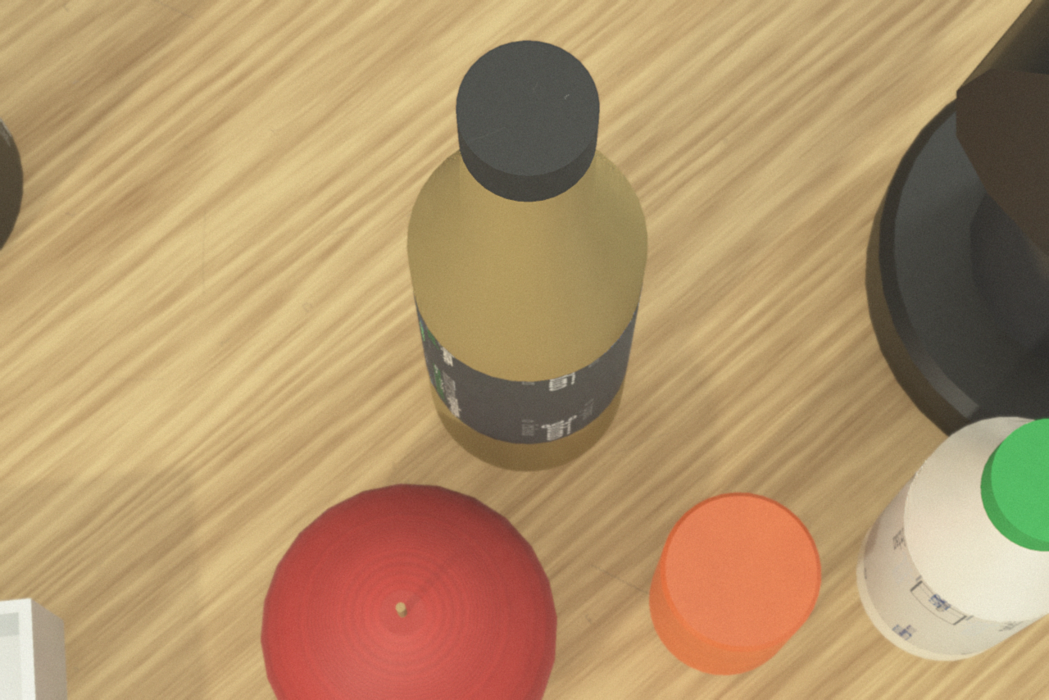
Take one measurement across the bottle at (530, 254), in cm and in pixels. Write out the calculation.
Real size: about 5.9 cm
Endpoints: (411, 274), (647, 236)
Size in pixels = sqrt((647 - 411)^2 + (274 - 236)^2) = 239 px
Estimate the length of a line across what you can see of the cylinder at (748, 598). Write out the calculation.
Real size: about 4.3 cm
Endpoints: (672, 529), (791, 636)
Size in pixels = sqrt((791 - 672)^2 + (636 - 529)^2) = 160 px
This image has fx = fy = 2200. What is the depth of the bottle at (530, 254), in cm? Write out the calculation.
Depth = focal length * real size / size in pixels = 2200 * 5.9 / 239 = 54.3 cm
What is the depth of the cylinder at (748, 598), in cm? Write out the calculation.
Depth = focal length * real size / size in pixels = 2200 * 4.3 / 160 = 59.1 cm
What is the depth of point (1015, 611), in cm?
55.9
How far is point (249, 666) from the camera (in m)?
0.66
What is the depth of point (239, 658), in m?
0.66
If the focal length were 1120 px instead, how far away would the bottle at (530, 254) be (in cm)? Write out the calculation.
Depth = focal length * real size / size in pixels = 1120 * 5.9 / 239 = 27.6 cm
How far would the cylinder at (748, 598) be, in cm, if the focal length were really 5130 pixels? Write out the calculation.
Depth = focal length * real size / size in pixels = 5130 * 4.3 / 160 = 137.9 cm
